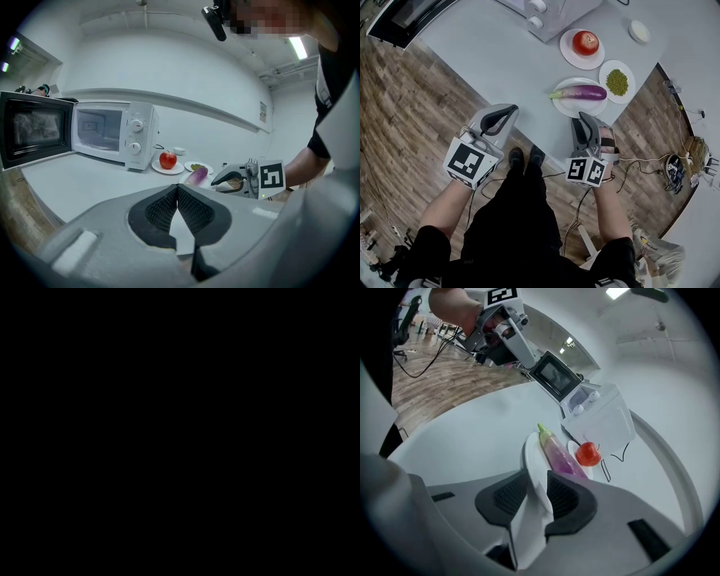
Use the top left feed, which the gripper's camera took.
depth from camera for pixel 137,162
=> about 293 mm
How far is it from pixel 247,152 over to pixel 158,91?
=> about 2535 mm
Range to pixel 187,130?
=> about 1515 mm
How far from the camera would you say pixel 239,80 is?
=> about 1444 mm
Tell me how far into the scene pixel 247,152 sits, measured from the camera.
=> about 1931 mm
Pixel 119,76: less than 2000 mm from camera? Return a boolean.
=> true
